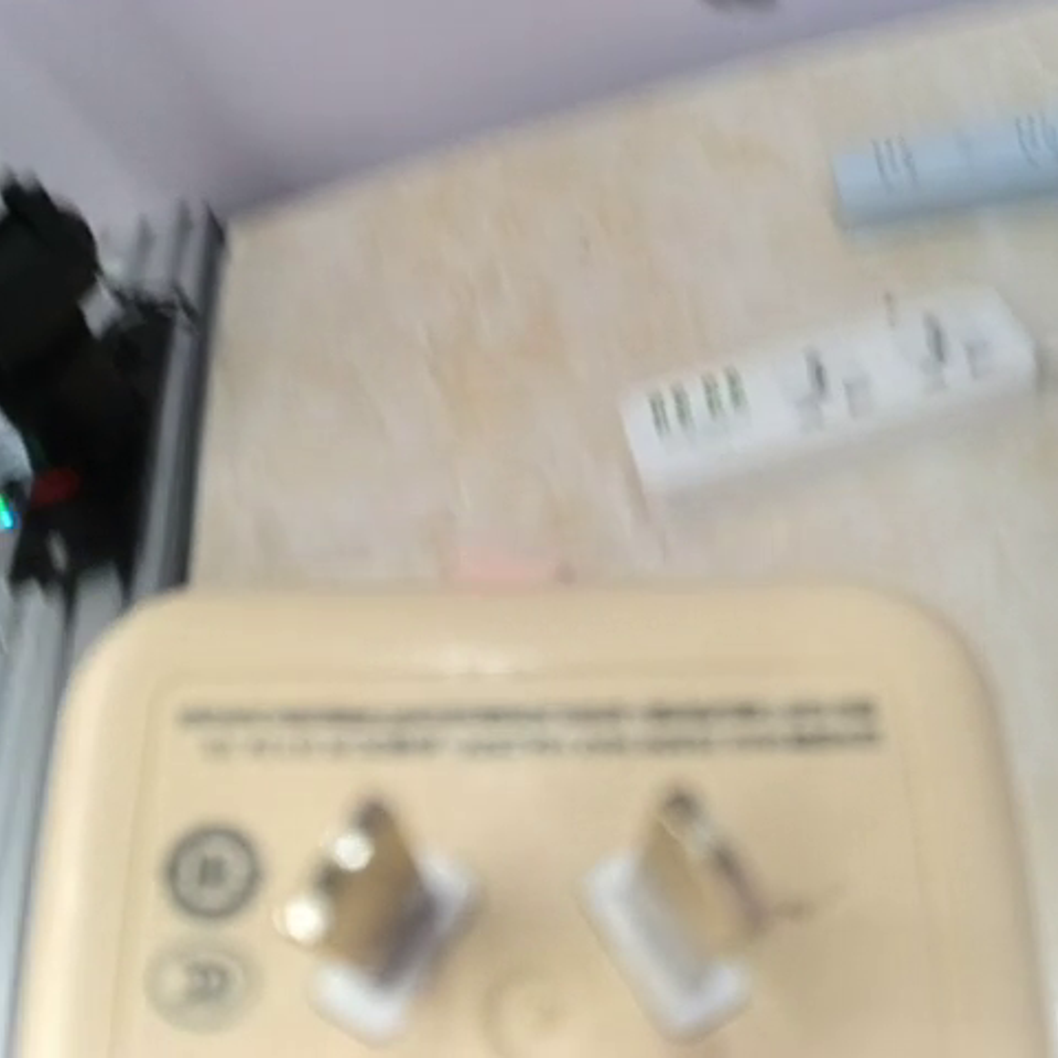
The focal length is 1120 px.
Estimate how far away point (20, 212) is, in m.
0.460
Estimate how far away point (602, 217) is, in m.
0.581
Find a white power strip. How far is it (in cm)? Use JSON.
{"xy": [937, 353], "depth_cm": 41.1}
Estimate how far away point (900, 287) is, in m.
0.484
